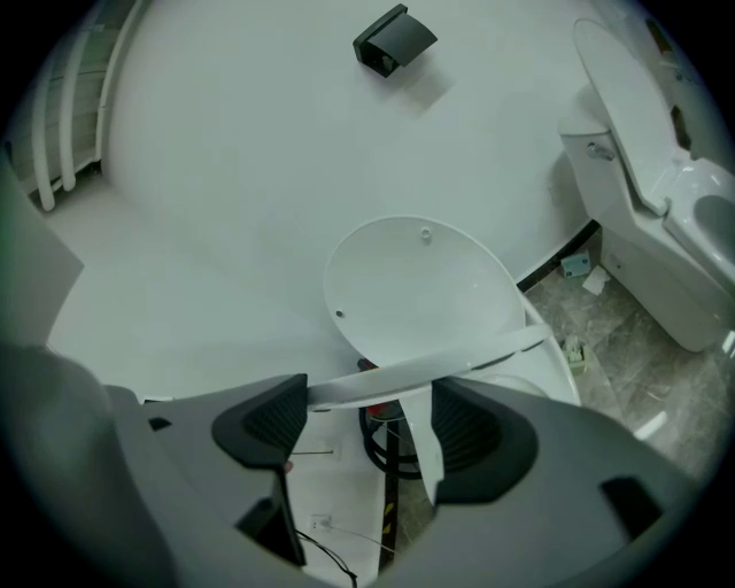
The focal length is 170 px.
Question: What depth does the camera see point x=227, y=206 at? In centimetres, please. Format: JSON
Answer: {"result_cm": 53.2}

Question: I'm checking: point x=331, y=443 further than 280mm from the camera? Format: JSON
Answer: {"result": true}

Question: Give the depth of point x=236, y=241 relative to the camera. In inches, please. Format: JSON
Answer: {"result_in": 25.1}

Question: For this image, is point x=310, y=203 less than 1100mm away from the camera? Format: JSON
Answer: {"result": true}

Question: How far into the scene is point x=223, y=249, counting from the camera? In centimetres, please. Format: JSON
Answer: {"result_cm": 66.6}

